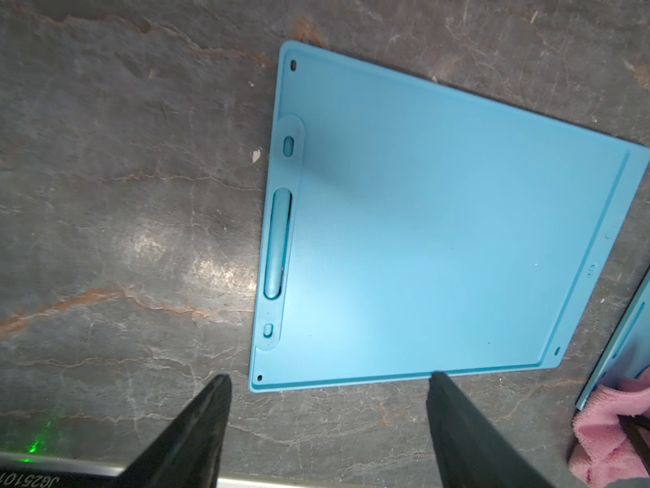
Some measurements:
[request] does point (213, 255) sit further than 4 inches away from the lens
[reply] Yep
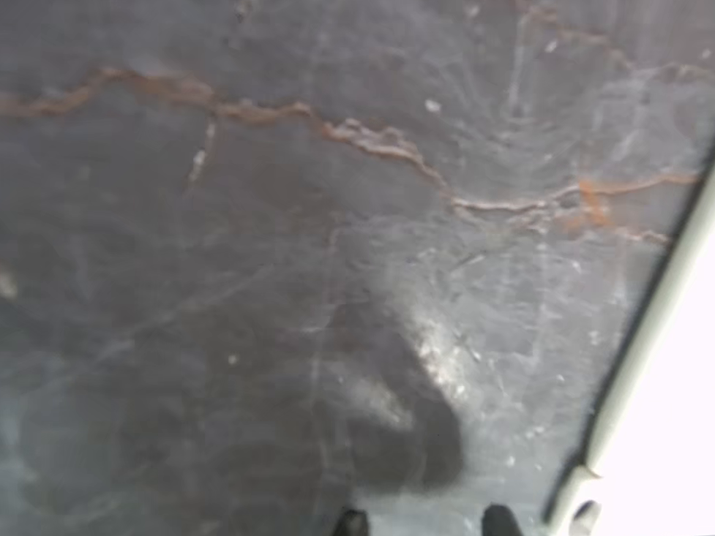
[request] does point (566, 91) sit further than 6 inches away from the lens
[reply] Nope
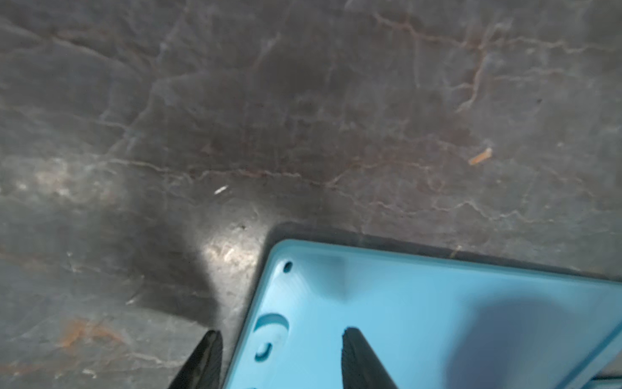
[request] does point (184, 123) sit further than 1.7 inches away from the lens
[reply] Yep
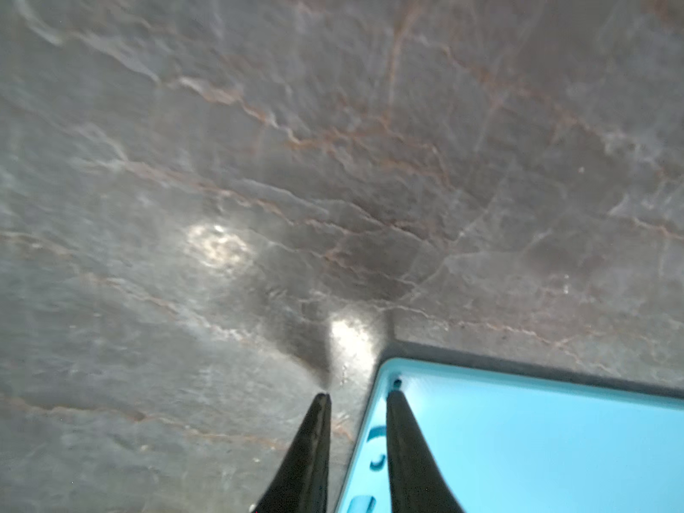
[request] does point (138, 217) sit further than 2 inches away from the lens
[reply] Yep
